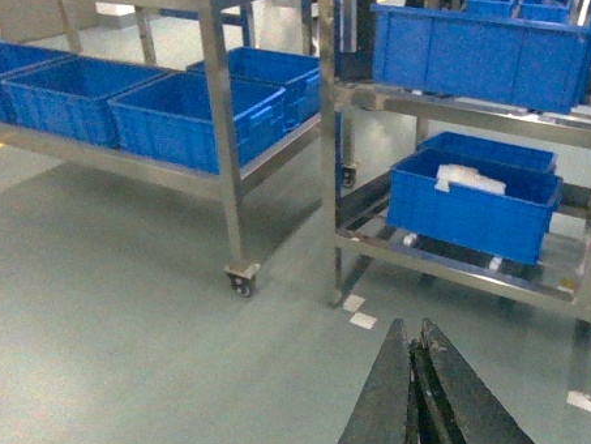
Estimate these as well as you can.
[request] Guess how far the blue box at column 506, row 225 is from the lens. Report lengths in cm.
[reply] about 131.8 centimetres
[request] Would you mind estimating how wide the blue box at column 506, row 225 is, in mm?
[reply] about 411 millimetres
